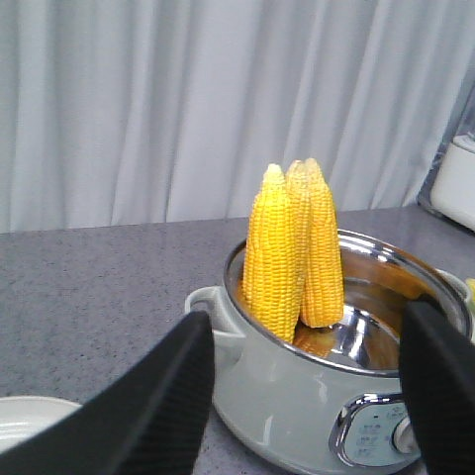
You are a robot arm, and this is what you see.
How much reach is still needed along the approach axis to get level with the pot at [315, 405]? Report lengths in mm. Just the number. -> 199
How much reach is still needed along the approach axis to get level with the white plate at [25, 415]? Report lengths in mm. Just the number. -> 221
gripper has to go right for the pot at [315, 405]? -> yes
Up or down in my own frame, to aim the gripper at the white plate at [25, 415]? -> down
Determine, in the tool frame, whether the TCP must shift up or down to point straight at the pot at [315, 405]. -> down
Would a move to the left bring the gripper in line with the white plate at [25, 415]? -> yes
